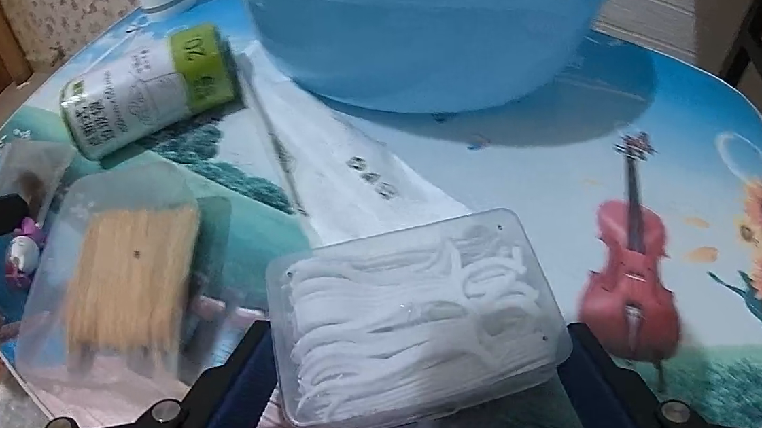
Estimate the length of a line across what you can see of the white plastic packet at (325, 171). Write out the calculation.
Actual size ≈ 4.1 cm
Endpoints: (296, 208), (358, 129)
Size in pixels = sqrt((358 - 296)^2 + (208 - 129)^2) = 100 px
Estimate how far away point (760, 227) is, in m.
0.167
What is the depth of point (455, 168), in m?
0.182
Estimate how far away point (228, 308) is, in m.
0.137
